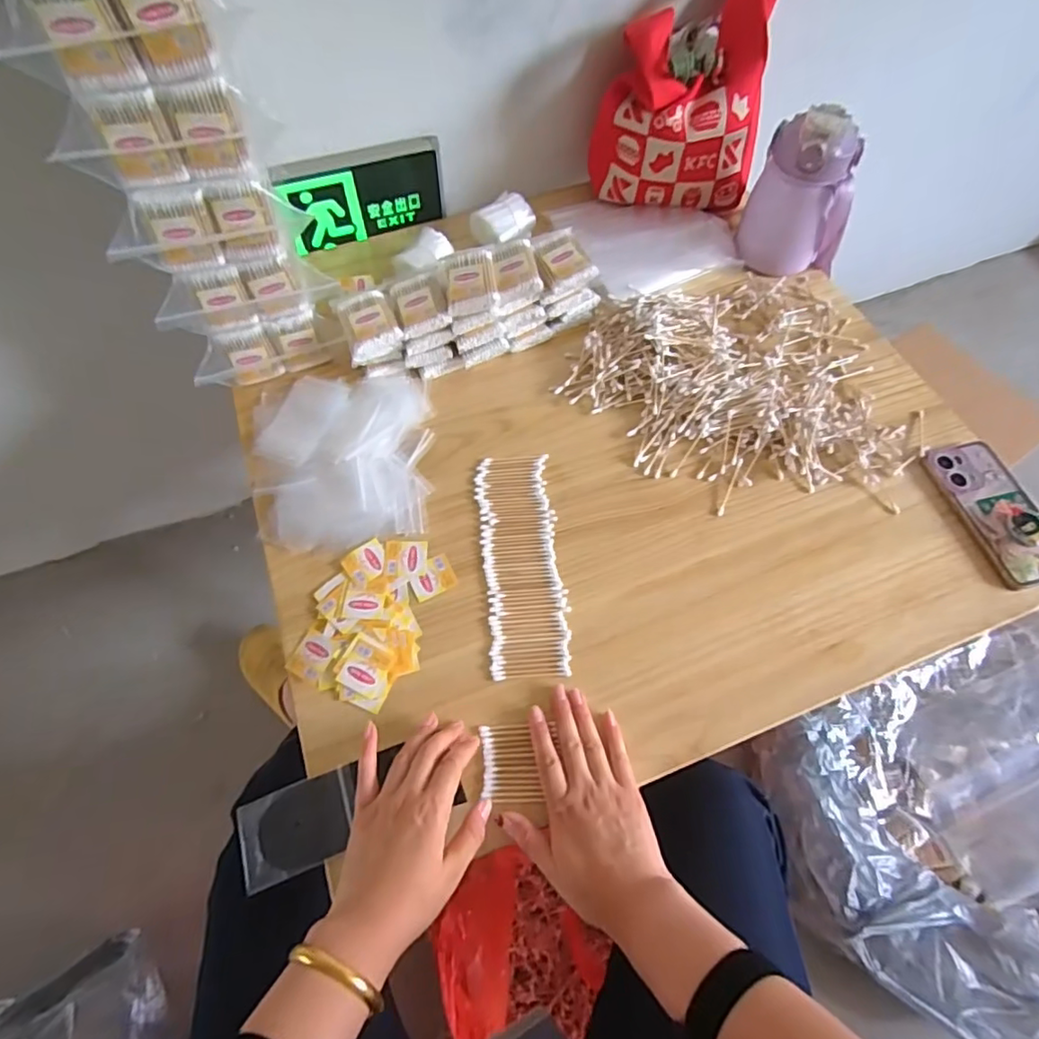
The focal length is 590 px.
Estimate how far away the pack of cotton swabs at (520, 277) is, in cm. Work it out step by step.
Opposite edges: (503, 243), (522, 309)
Real size ≈ 7.8 cm
Apparent size = √((522 − 503)² + (309 − 243)²) = 69 px
Distance from the camera = focal length × real size / apparent size = 590 × 7.8 / 69 = 66.7 cm
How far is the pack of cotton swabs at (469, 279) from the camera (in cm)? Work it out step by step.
Opposite edges: (469, 249), (469, 315)
Real size ≈ 7.5 cm
Apparent size = 315 − 249 = 66 px
Distance from the camera = focal length × real size / apparent size = 590 × 7.5 / 66 = 67.0 cm
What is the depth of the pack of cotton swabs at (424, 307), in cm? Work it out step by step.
Opposite edges: (410, 277), (429, 333)
Real size ≈ 6.8 cm
Apparent size = √((429 − 410)² + (333 − 277)²) = 59 px
Distance from the camera = focal length × real size / apparent size = 590 × 6.8 / 59 = 68.0 cm
